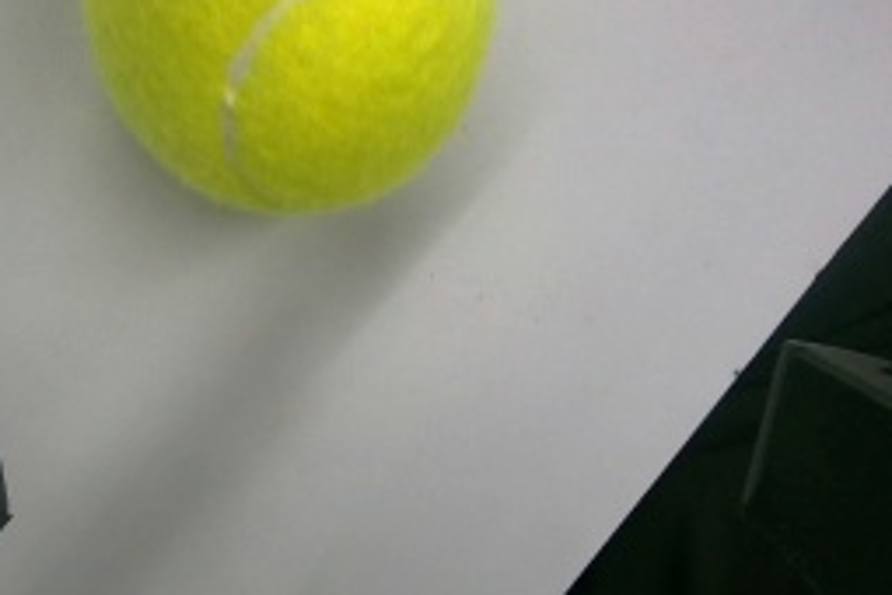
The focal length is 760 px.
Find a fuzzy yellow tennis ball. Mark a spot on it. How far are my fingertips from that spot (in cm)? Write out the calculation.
Where the fingertips would meet: pixel (376, 380), depth ≈ 10.8 cm
Fuzzy yellow tennis ball: pixel (295, 92), depth ≈ 10.7 cm
Ahead = object depth − fingertip depth = 10.7 − 10.8 = -0.1 cm
Right of the fingertips ≈ -1.1 cm
Down from the fingertips ≈ -4.1 cm
Distance = √(ahead² + right² + down²) = √((-0.1)² + (-1.1)² + (-4.1)²) = 4.2 cm
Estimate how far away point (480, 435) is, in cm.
18.8
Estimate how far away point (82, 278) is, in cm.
15.6
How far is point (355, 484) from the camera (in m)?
0.180
